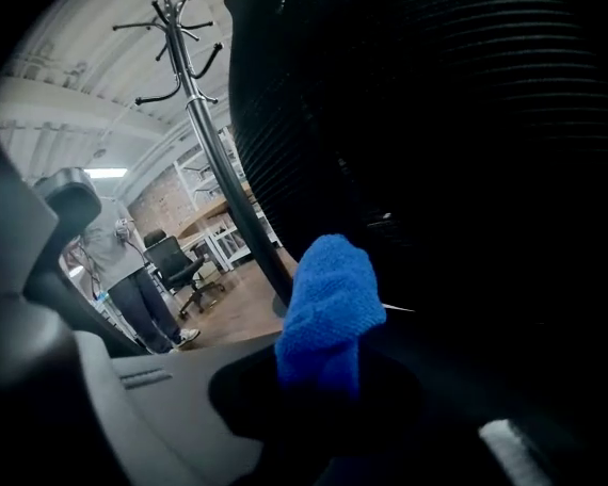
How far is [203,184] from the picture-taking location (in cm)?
226.3

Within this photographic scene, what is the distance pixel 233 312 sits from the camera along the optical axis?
1371 millimetres

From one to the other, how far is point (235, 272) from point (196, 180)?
74.46 inches

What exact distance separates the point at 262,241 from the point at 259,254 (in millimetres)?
35

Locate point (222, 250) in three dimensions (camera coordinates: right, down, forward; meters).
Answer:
(-1.361, 0.123, 2.570)

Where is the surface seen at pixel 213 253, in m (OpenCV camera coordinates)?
(-1.513, 0.157, 2.552)

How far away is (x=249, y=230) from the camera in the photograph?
388 millimetres

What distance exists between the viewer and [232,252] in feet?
9.603

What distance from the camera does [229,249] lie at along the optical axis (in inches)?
115.39

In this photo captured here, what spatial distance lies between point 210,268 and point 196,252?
342 mm

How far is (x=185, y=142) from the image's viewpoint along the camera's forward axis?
2388 mm

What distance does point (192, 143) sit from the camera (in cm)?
248.3

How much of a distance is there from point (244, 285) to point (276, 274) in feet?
5.193

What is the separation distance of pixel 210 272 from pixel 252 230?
2.553 meters

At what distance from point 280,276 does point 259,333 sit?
788 millimetres

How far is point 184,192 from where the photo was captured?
2735mm

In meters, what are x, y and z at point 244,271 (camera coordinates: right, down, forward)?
(-0.869, 0.406, 2.291)

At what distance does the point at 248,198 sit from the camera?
381 mm
